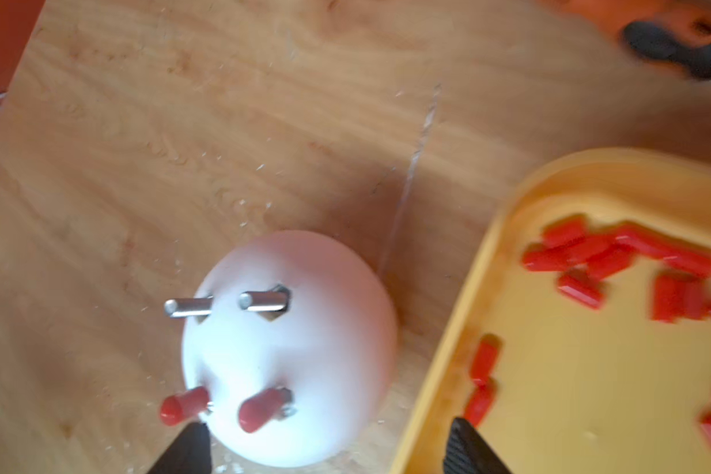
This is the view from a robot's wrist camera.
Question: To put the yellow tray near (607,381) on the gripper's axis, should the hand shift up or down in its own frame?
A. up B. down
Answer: B.

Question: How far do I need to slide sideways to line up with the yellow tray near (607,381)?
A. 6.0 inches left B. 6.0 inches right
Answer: B.

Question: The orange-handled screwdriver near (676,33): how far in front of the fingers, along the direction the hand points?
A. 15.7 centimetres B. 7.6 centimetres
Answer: A.

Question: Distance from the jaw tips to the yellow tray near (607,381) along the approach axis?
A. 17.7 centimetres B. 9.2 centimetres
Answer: B.

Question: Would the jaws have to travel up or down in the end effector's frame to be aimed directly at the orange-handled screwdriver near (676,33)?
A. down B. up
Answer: B.

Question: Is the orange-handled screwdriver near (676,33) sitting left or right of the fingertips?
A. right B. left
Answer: A.

